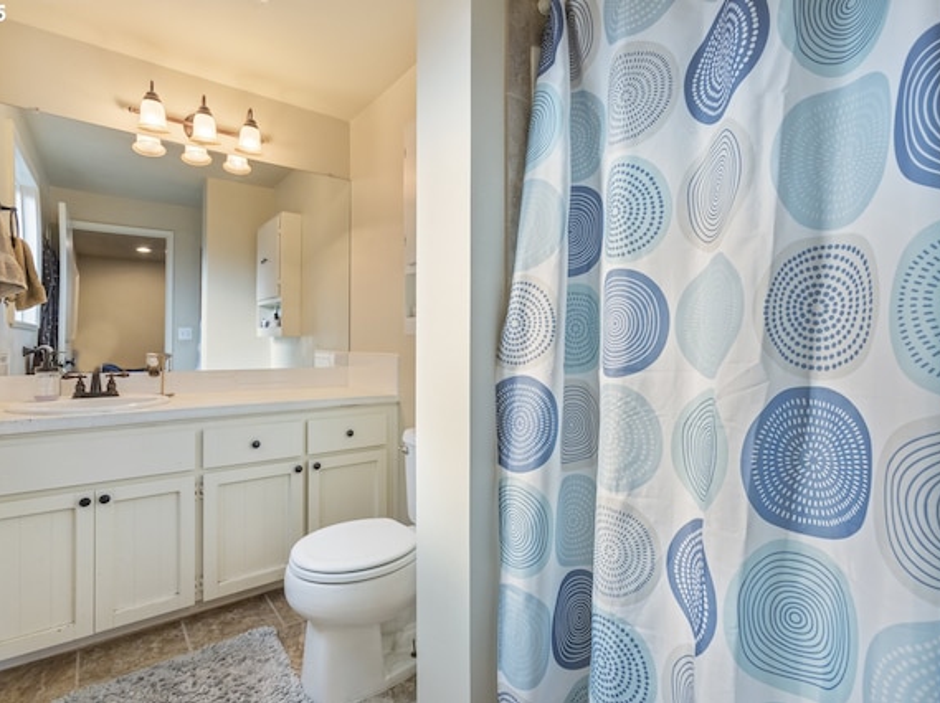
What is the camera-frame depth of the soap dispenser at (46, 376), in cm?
184.2
